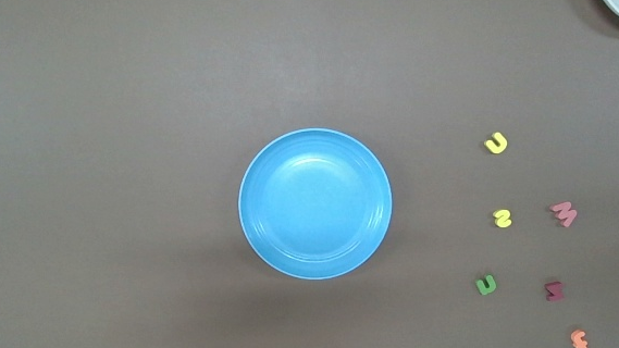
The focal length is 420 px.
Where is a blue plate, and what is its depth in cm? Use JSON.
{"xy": [316, 194], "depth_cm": 56.3}
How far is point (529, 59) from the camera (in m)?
0.546
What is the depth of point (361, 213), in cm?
56.5
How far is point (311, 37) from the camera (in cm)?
53.8
